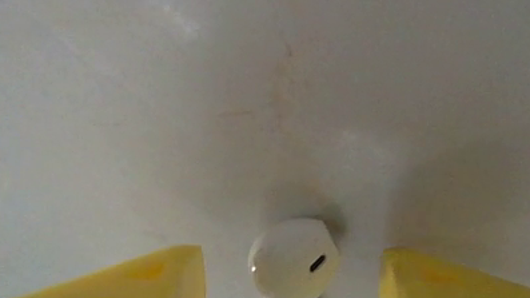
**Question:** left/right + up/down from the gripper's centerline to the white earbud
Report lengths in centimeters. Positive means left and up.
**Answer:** 0.0, 0.4

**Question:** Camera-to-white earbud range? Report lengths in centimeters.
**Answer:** 9.1

